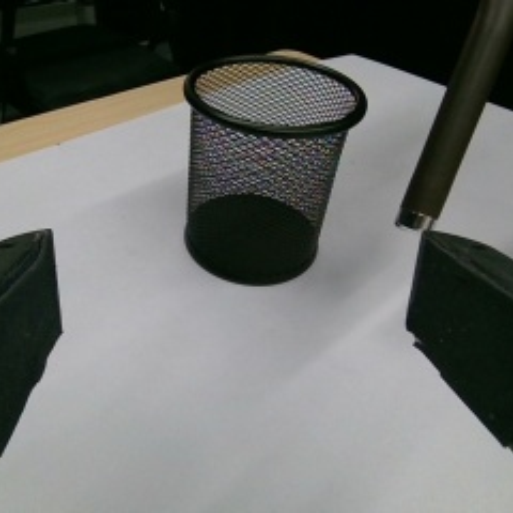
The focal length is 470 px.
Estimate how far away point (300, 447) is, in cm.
19.6
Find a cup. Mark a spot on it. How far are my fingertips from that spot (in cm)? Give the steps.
Where the fingertips would meet: at (246, 265), depth ~ 11.2 cm
Cup: at (276, 105), depth ~ 27.5 cm
Ahead = object depth - fingertip depth = 27.5 - 11.2 = 16.3 cm
Right of the fingertips ~ 3.2 cm
Down from the fingertips ~ -9.1 cm
Total distance = sqrt(ahead**2 + right**2 + down**2) = sqrt(16.3**2 + 3.2**2 + (-9.1)**2) = 18.9 cm
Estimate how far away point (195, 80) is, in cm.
23.5
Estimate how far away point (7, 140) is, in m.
0.412
